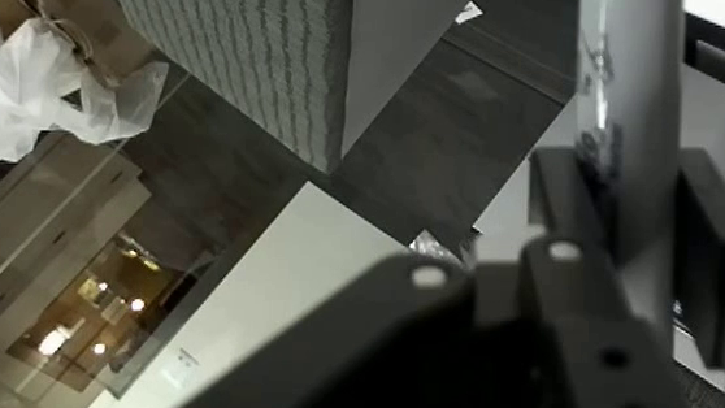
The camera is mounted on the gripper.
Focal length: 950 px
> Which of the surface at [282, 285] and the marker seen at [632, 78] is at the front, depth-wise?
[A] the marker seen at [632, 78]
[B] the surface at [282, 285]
A
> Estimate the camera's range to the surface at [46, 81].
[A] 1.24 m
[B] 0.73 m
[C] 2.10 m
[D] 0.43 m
C
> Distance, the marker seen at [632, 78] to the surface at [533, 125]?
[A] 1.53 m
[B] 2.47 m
B
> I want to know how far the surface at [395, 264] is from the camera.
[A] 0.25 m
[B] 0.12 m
B
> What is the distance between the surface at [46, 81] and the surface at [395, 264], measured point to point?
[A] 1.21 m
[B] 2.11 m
B
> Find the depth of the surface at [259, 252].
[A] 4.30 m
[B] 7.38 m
A
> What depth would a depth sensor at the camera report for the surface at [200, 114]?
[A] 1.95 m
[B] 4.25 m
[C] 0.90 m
B
